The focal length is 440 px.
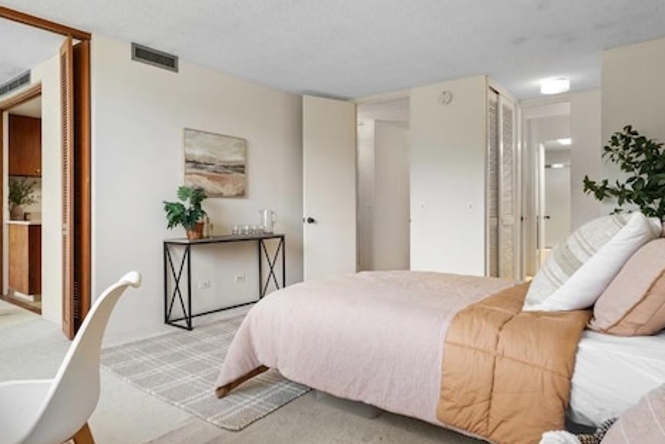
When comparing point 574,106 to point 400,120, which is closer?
point 574,106

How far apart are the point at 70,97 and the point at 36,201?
10.4 ft

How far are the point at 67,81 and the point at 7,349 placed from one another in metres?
2.06

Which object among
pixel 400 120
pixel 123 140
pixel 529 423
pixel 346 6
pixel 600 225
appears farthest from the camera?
pixel 400 120

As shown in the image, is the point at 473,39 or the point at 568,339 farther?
the point at 473,39

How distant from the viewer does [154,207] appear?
3.74 metres

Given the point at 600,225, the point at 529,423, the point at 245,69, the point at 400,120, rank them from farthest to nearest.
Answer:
the point at 400,120, the point at 245,69, the point at 600,225, the point at 529,423

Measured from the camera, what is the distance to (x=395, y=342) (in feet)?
6.07

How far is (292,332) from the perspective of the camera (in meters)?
2.16

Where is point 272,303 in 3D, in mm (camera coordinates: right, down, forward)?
(-322, 428, 2288)

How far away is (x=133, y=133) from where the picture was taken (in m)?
3.57

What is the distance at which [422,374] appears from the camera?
5.81ft

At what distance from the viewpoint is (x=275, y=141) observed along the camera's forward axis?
16.4 ft

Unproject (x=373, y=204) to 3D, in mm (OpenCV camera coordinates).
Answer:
(599, -276, 6634)

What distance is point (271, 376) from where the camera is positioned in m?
2.68

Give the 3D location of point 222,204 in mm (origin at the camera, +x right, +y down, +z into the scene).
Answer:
(-1138, -186, 4399)

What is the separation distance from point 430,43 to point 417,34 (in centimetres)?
24

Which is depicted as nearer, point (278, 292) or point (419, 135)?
point (278, 292)

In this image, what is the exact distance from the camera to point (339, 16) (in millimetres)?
3061

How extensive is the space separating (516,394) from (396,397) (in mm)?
473

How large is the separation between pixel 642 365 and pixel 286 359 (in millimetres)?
1411

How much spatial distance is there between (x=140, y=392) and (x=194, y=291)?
5.71 feet

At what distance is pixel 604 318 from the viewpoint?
5.49ft
